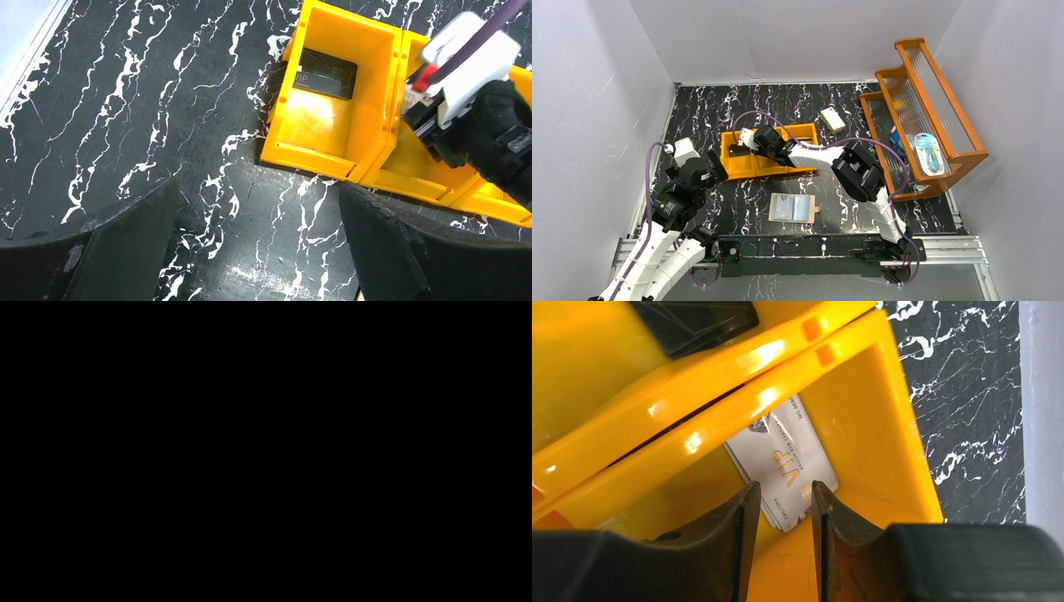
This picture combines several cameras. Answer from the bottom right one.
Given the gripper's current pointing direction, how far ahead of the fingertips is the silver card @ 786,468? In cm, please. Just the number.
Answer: 2.5
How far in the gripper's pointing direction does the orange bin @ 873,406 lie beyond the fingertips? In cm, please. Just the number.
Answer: 1.4
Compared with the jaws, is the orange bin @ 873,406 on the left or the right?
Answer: right
